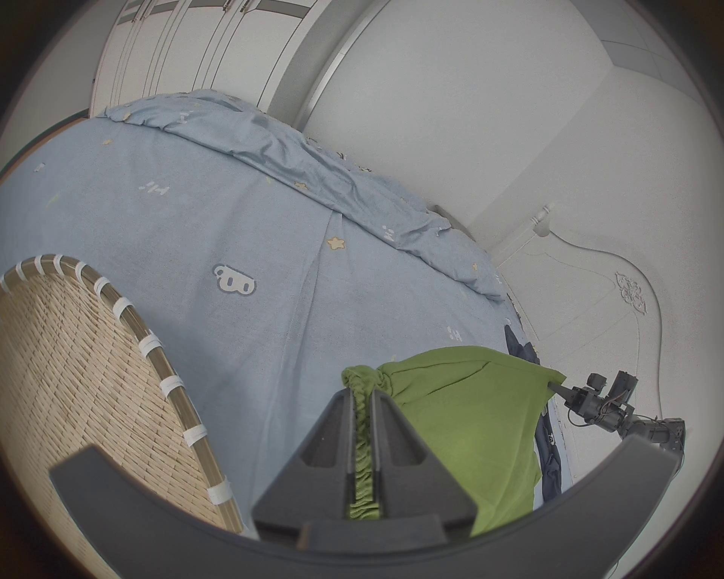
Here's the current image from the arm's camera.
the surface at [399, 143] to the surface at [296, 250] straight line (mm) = 1319
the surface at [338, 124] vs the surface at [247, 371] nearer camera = surface at [247, 371]
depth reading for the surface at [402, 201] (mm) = 577
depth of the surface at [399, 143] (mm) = 1134
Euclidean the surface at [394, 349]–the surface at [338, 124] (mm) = 1421
